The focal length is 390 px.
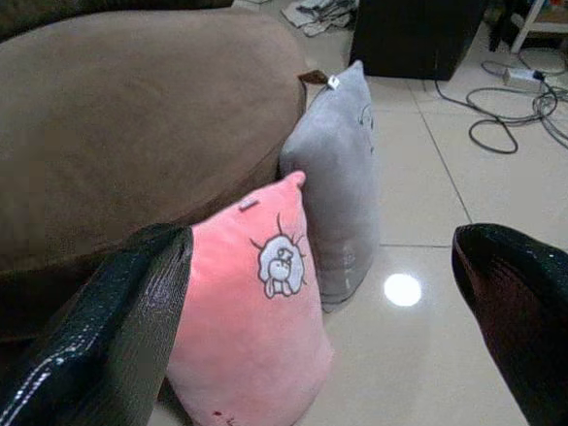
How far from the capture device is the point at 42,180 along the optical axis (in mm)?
422

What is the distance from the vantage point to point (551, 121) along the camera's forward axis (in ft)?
4.179

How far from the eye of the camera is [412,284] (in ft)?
2.669

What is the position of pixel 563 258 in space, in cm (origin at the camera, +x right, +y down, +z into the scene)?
(5.3, 0.9, 7.4)

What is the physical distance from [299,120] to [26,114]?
361 mm

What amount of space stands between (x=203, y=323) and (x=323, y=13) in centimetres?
156.8

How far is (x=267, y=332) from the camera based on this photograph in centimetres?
46.9

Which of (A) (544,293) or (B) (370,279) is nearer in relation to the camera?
(A) (544,293)

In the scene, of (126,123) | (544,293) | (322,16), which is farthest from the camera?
(322,16)

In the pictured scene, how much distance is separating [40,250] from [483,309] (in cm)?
41.9

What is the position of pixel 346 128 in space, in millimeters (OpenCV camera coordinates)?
(91, -124, 581)

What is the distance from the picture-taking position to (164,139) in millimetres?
471

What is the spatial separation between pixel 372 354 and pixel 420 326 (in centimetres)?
11.7

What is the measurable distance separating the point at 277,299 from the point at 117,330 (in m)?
0.416

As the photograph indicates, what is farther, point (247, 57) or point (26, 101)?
point (247, 57)

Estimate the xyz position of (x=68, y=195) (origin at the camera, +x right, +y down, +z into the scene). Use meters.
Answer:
(-0.224, -0.018, 0.417)

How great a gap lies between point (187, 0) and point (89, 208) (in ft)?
1.921

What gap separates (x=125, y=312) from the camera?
0.064m

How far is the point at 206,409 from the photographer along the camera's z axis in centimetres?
49.6

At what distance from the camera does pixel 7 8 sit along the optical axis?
2.217ft

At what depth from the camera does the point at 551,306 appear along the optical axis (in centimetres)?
6.7

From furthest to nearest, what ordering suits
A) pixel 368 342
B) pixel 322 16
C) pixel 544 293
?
pixel 322 16, pixel 368 342, pixel 544 293

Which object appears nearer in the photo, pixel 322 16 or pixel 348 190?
pixel 348 190
